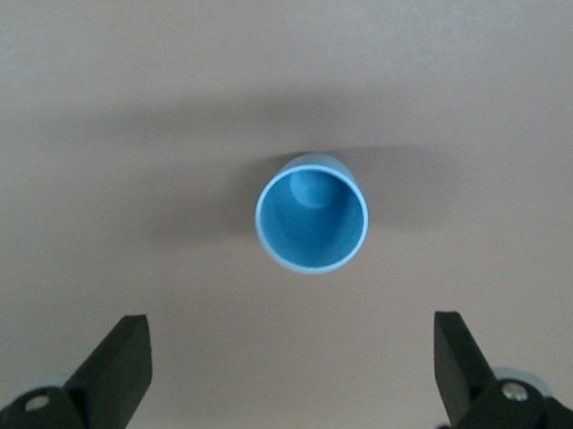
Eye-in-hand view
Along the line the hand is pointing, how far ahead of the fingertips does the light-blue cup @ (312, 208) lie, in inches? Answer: 11.5 in.
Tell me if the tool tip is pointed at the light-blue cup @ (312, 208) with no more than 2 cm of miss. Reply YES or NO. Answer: NO.
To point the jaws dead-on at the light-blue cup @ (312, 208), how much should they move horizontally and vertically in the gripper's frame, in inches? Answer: Right by 0.1 in, down by 1.3 in.
